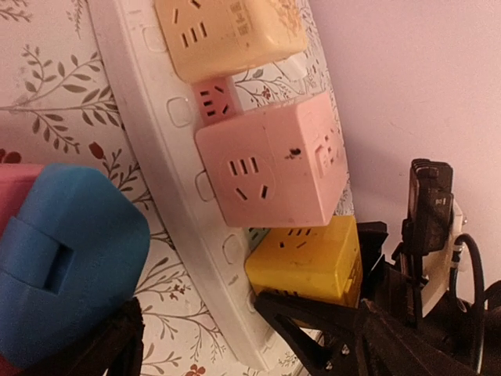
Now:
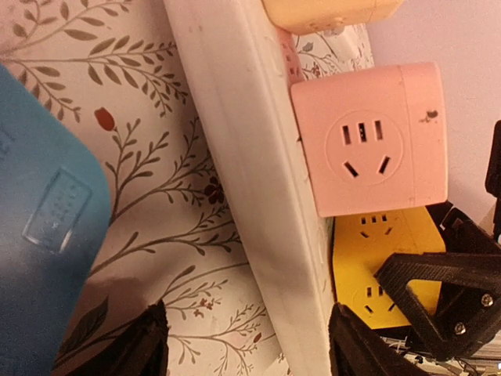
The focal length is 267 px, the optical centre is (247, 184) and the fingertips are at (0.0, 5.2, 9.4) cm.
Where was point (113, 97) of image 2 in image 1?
[101, 134]
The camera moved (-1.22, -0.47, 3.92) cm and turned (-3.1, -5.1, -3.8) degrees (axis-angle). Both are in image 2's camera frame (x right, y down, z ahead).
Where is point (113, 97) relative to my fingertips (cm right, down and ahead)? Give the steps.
In image 1: (101, 134)
Lens distortion: too large to triangulate
Depth by eye ≈ 8.8 cm
Right of the camera ≈ -5.1 cm
Down from the camera ≈ -3.3 cm
From the fingertips = (right, down, depth) − fingertips = (-5.1, -3.3, 8.8) − (0.0, 5.2, 9.4) = (-5.1, -8.5, -0.6) cm
Would closing now pinch that exact spot? no
